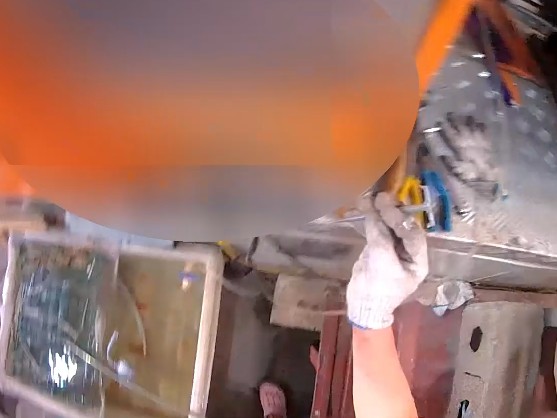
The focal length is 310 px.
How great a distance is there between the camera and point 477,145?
1.662 ft

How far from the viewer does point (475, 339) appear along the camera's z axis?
634 millimetres

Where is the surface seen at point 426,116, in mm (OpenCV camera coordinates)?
(279, -182, 526)

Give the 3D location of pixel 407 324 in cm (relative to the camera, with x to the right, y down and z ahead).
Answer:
(34.3, 29.3, 72.7)

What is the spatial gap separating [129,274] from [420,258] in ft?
3.513

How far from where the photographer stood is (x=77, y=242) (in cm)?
107.5

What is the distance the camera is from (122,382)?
0.943m

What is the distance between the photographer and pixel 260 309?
1.212 meters

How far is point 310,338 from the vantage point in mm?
1189

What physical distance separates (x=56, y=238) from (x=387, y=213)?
1.318 metres

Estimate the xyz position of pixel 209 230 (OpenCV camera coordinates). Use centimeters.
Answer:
(-23.4, 7.1, 103.7)

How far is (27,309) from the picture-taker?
3.370 feet

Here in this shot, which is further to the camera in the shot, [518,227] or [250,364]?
[250,364]

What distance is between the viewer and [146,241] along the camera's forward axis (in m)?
1.064

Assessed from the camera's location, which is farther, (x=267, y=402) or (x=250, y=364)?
(x=250, y=364)

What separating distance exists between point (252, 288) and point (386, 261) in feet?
3.325

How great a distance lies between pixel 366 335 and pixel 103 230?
42.68 inches

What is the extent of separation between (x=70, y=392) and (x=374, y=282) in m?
1.324

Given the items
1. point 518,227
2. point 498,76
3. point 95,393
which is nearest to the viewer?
point 518,227

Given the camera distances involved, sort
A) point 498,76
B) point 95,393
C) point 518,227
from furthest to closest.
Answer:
1. point 95,393
2. point 498,76
3. point 518,227

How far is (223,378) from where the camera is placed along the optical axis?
116.2cm

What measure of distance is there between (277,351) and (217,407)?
38.9cm
